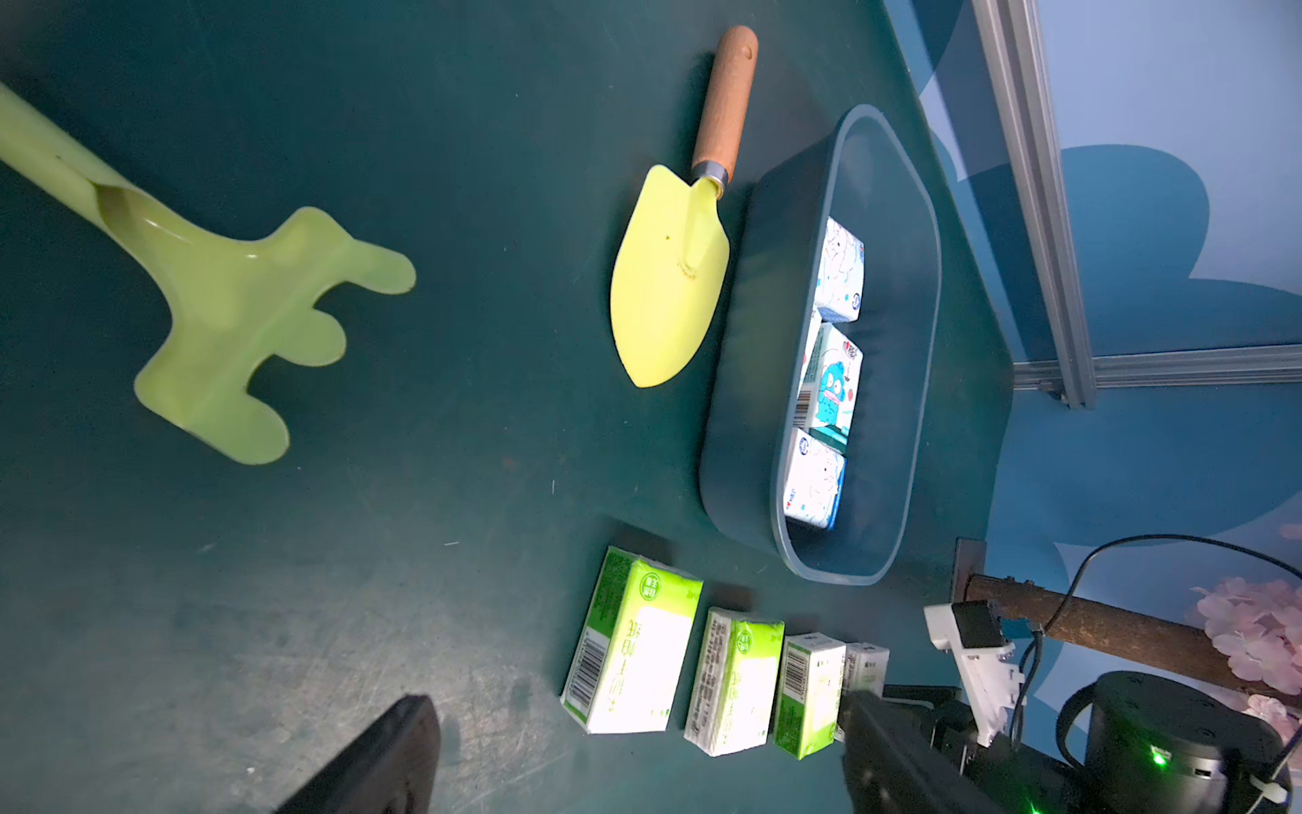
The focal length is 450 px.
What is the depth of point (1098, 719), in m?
0.258
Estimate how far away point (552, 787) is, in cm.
21.8
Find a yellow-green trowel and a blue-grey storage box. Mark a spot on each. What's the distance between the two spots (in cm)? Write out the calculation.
Yellow-green trowel: at (671, 264), depth ≈ 23.5 cm
Blue-grey storage box: at (852, 179), depth ≈ 29.5 cm
Gap in the image plane ≈ 14.1 cm
Depth gap = 29.5 − 23.5 = 6.0 cm
Straight-line distance = √(gap in the image plane² + depth gap²) = √(14.1² + 6.0²) = 15.3 cm
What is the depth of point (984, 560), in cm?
70.1
